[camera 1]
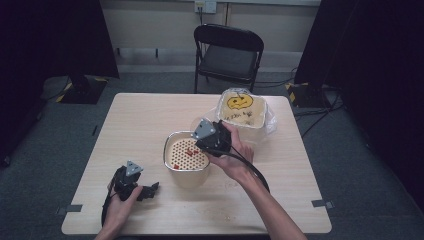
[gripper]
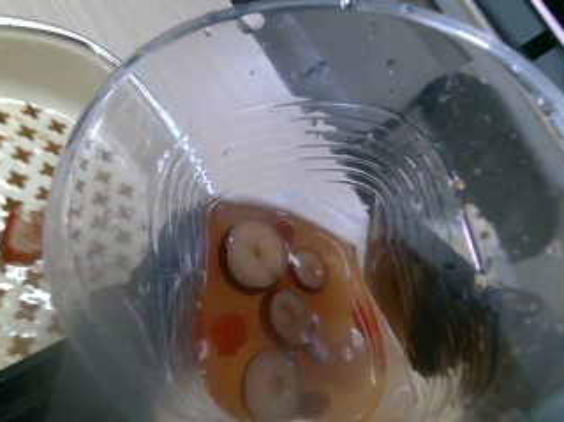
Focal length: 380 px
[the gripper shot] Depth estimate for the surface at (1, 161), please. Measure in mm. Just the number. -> 142
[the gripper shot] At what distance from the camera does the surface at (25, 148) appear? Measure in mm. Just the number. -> 150
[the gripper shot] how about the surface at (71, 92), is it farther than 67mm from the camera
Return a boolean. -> True
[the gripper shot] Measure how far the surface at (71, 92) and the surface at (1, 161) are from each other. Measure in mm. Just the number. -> 43
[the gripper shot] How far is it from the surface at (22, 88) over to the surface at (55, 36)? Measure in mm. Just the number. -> 28
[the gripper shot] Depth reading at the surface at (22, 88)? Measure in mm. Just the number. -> 156
